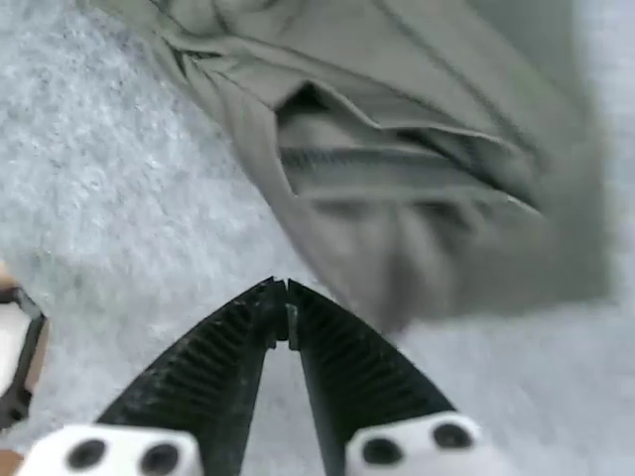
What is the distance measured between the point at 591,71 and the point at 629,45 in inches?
0.56

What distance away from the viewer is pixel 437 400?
0.09 metres

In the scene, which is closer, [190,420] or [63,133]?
[190,420]

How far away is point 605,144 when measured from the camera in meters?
0.17

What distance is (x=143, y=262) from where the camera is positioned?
19.3cm

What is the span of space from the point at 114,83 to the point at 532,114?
14.9 cm

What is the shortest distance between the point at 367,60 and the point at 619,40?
86 millimetres

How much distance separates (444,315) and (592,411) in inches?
4.30

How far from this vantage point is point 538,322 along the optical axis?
209mm

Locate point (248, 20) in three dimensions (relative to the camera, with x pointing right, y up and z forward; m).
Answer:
(-0.021, 0.070, 0.151)

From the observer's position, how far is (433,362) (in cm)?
22.0

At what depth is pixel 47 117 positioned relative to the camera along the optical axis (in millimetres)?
167

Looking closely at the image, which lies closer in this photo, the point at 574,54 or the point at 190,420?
the point at 190,420

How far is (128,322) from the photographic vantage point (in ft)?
0.68

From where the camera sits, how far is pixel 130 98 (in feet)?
0.54

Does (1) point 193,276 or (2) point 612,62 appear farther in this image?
(1) point 193,276

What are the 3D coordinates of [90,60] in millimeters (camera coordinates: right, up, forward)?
(-77, 60, 158)
